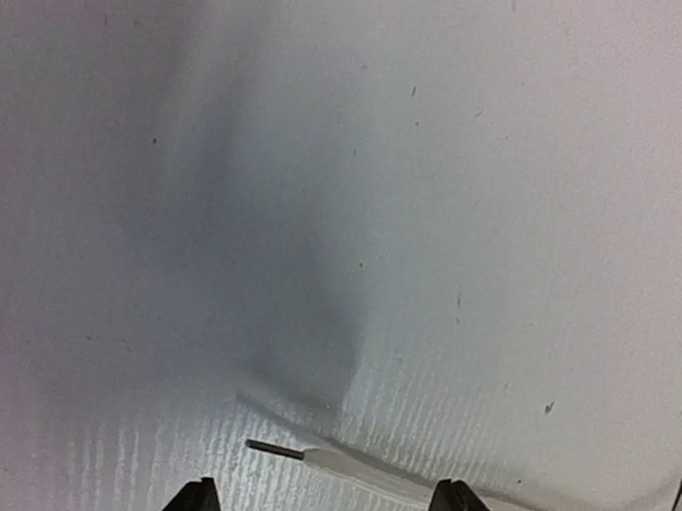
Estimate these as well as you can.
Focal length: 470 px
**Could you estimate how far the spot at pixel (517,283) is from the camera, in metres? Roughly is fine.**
0.15 m

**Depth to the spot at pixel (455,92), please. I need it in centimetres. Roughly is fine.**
14 cm

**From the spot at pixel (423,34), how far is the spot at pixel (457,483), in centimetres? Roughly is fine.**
12 cm

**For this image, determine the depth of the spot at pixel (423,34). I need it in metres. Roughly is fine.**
0.13 m

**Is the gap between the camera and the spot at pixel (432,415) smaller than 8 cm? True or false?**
false

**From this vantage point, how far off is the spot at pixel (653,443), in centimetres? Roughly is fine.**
19 cm

